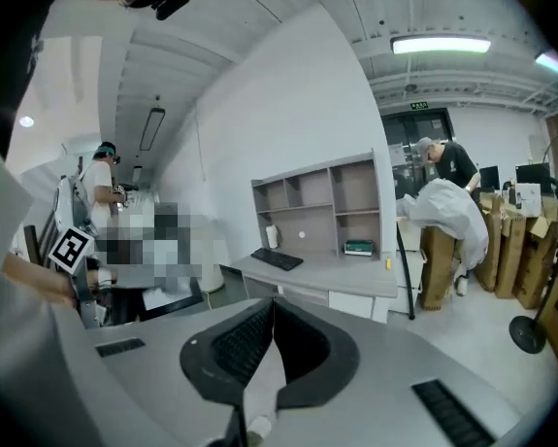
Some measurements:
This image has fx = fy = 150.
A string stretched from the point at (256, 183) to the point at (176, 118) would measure 2361 millimetres.
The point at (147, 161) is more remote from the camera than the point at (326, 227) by 1876 millimetres.
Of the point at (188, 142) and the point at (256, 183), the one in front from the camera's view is the point at (256, 183).
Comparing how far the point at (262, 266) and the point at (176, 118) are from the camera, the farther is the point at (176, 118).
